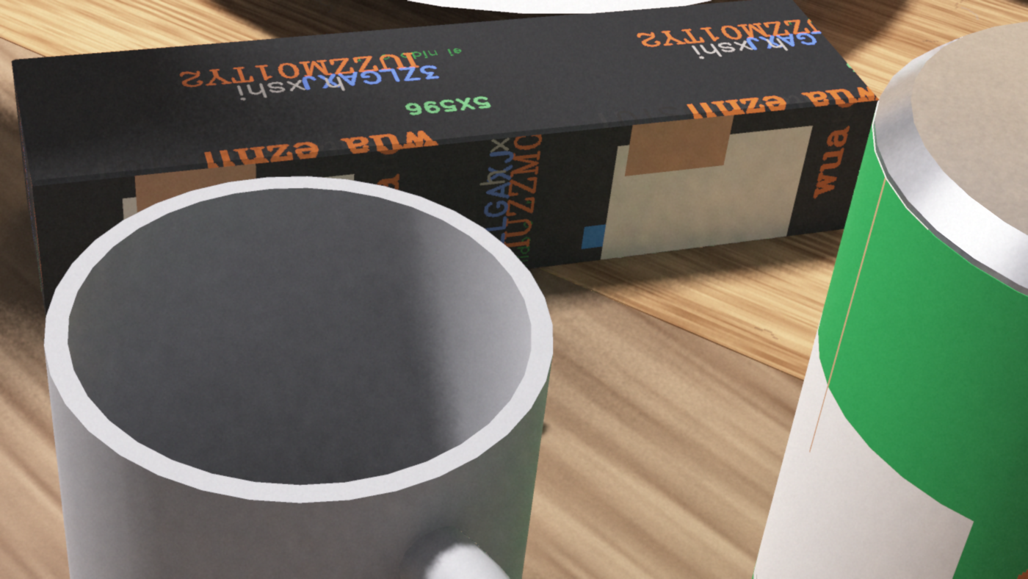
How far from the camera would you say the box at [471, 128] is?
Answer: Around 34.3 centimeters
Which lies at the greater depth: the spot at pixel [21, 178] or the spot at pixel [51, 209]?
Answer: The spot at pixel [21, 178]
Camera-to-spot at pixel [563, 292] range?
Answer: Around 36.4 centimeters
If you stretched a string from the spot at pixel [563, 292] straight to the box at [471, 128], how long would it be?
Answer: Around 4.4 centimeters
